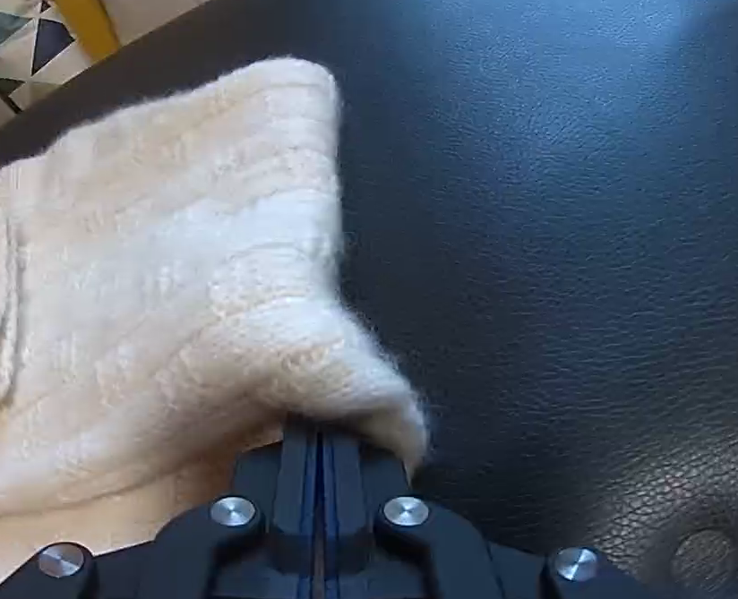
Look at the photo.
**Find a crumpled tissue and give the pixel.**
I don't see any crumpled tissue in this image.

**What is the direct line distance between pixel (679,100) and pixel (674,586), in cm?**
13.5 cm.

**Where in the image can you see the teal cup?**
This image doesn't seem to have a teal cup in it.

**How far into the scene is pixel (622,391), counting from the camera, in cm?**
11.3 cm.

